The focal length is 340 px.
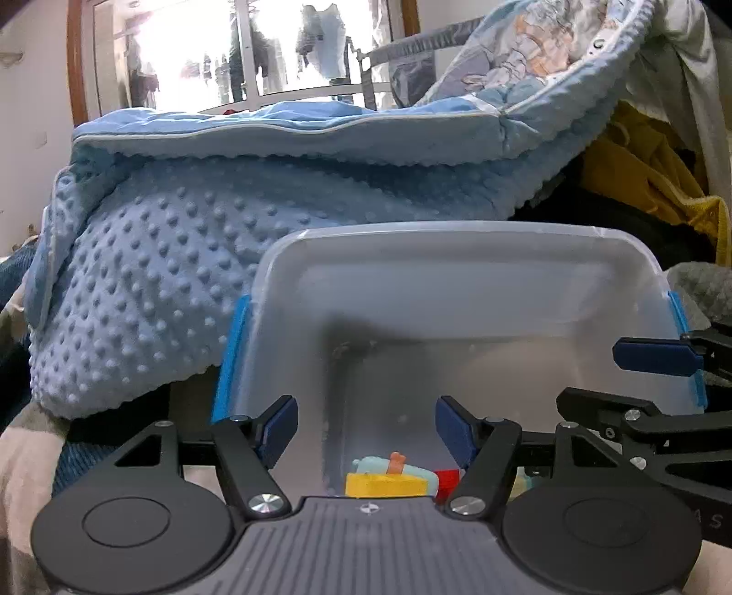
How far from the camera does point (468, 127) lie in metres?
0.27

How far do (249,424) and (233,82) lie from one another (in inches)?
101.74

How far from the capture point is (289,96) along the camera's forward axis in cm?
200.7

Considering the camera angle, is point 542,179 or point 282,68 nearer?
point 542,179

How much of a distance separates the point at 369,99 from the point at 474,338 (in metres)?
1.28

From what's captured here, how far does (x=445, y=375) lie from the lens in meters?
0.30

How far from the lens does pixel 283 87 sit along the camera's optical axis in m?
2.07

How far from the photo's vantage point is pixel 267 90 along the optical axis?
2009 millimetres

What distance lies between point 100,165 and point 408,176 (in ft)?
1.05

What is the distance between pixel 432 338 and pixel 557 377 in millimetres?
128

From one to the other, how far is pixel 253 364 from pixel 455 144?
264 mm

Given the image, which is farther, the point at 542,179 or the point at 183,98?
the point at 183,98

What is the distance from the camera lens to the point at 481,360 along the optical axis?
30.4 cm

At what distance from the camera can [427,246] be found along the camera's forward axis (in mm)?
211

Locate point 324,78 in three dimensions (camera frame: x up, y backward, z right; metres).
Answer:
(1.937, -2.172, -0.325)

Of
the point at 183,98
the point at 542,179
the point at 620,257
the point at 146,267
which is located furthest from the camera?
the point at 183,98

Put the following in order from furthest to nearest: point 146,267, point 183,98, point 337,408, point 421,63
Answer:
point 183,98
point 421,63
point 337,408
point 146,267

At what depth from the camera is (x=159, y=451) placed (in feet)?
0.26

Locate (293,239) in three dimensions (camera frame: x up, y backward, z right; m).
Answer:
(0.055, -0.214, -0.047)

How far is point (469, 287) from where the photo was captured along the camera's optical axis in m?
0.24

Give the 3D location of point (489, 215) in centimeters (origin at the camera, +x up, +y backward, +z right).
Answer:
(11.0, -31.6, 12.5)

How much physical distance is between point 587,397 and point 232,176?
291 mm

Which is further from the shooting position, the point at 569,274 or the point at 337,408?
the point at 337,408
